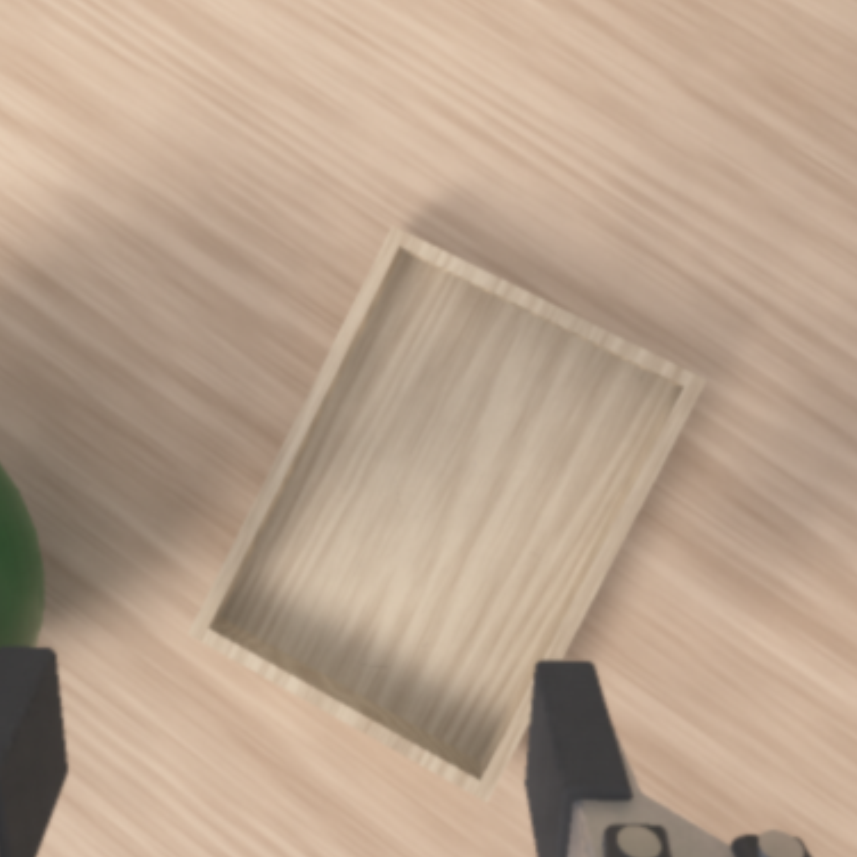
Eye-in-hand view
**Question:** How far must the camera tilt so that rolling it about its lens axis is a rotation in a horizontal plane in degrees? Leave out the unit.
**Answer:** 5

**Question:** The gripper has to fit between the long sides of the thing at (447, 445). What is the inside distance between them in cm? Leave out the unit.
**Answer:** 5.1

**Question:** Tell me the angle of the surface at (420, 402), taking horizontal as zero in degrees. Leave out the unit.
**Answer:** 0

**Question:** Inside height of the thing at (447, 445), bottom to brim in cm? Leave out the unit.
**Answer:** 0.8

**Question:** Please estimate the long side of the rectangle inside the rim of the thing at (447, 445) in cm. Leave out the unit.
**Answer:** 7.1

